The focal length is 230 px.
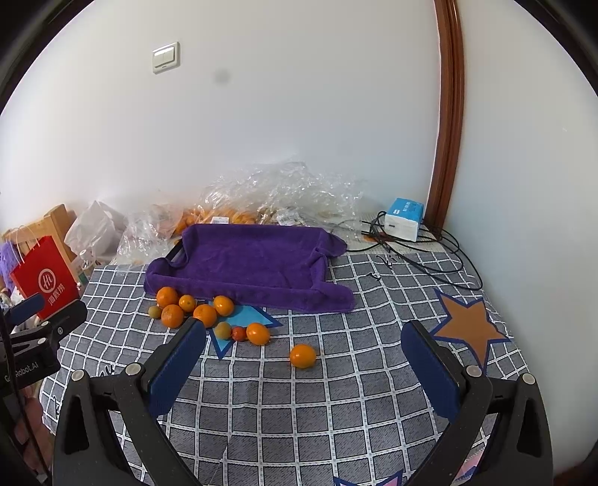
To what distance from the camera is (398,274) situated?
43.7 cm

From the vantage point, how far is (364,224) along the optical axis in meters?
0.602

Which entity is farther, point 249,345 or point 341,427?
point 249,345

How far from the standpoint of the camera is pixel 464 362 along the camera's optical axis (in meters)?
0.254

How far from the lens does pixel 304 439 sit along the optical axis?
8.03 inches

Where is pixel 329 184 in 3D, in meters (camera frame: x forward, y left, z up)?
(0.547, -0.065, 0.171)

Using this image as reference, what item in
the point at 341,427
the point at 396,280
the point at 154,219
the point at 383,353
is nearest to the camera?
the point at 341,427

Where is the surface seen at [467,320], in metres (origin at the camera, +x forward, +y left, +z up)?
(0.324, -0.294, -0.118)

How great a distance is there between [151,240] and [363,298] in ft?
1.658

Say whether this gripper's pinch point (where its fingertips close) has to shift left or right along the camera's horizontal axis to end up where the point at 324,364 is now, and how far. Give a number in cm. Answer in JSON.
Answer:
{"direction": "right", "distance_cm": 2.8}

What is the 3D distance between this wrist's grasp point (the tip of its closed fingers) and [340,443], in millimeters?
199

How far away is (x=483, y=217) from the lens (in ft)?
1.460

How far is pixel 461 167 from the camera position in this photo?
1.669 ft

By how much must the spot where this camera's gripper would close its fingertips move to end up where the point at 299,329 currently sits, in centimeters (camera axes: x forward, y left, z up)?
(21.0, 0.6, -7.8)

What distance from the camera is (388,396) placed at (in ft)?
0.786

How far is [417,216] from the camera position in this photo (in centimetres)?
52.5

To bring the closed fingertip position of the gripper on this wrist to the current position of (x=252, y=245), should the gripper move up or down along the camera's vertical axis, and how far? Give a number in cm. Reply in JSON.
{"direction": "up", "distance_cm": 5.8}

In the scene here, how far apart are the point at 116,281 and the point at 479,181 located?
916mm

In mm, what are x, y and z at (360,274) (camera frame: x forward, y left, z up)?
(433, -109, -39)

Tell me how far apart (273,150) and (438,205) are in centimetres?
52.3

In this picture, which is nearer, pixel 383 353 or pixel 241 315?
pixel 383 353

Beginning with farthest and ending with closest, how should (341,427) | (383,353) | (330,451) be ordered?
(383,353), (341,427), (330,451)

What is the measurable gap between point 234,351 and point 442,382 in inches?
11.66

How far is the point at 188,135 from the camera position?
53.3 cm

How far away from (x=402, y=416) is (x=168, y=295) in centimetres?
40.4

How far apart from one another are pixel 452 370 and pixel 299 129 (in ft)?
2.017

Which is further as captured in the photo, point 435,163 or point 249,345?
point 435,163
